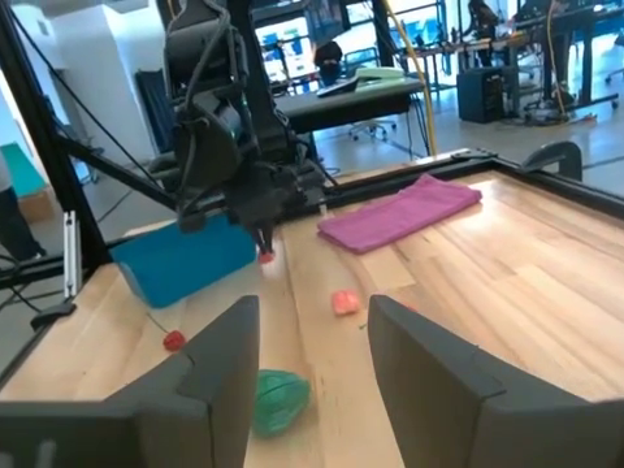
<question>What is the true 3D distance from the point at (586, 346) to the point at (441, 289)? (Unit: millimeters) A rough figure will do. Digits only.</question>
<answer>138</answer>
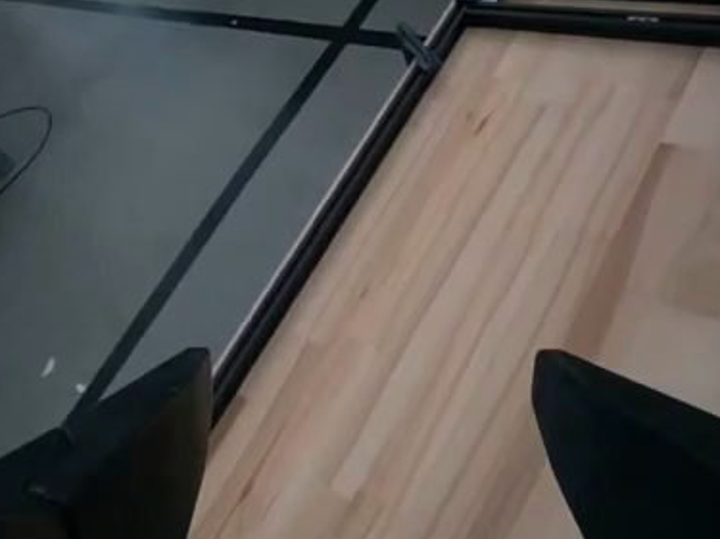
<question>What is the true 3D distance from the point at (504, 108) to the point at (615, 148)? (Unit: millimeters) A rough figure will do. Digits only.</question>
<answer>126</answer>
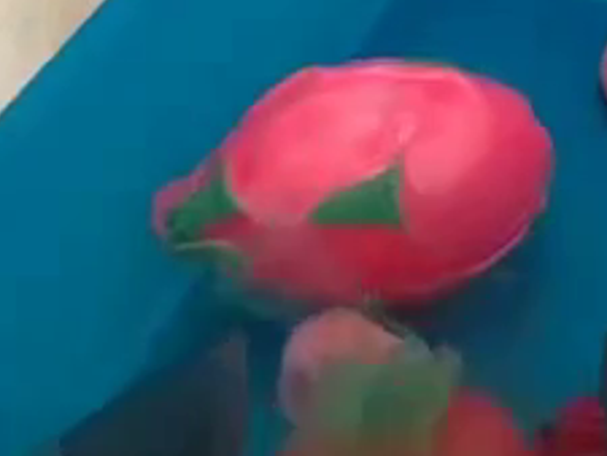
<question>What is the true 3D distance from the point at (206, 335) to the point at (1, 93)? (Unit: millimeters) A rough figure will do. Digits only.</question>
<answer>95</answer>
